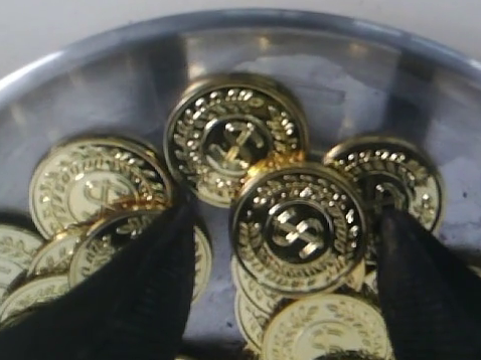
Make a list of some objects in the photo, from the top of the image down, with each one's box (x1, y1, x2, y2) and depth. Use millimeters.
- gold coin: [164, 73, 308, 207], 118 mm
- gold coin: [323, 136, 444, 230], 125 mm
- gold coin: [30, 138, 173, 238], 121 mm
- gold coin: [230, 162, 366, 296], 123 mm
- gold coin: [68, 210, 212, 301], 123 mm
- gold coin: [27, 226, 86, 279], 124 mm
- gold coin: [231, 257, 285, 314], 129 mm
- gold coin: [234, 293, 270, 352], 131 mm

